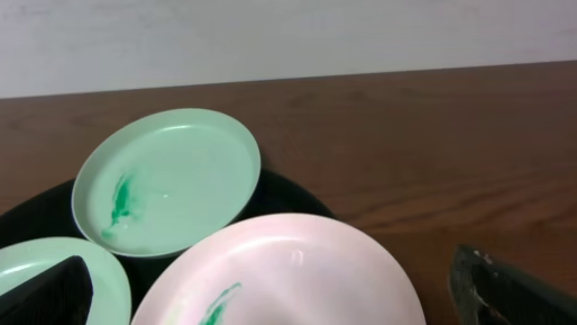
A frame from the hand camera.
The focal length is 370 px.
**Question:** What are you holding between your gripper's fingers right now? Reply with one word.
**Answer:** Nothing

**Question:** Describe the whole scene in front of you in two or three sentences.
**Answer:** Two pale green plates and a pale pink plate sit on or over a dark, rounded surface on a brown wooden table. Green marks are visible on the pink plate and one of the green ones. A plain, light-coloured surface is behind the table, and dark gripper fingers show at the lower left and right edges.

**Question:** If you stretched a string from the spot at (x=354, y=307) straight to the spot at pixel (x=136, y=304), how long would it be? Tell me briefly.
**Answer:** Straight line: 6.3 inches.

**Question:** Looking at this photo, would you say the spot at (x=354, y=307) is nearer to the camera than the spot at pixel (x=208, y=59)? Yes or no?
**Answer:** yes

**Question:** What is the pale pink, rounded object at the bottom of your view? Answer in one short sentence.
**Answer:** It is a plate.

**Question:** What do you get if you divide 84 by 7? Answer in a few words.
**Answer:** You get twelve.

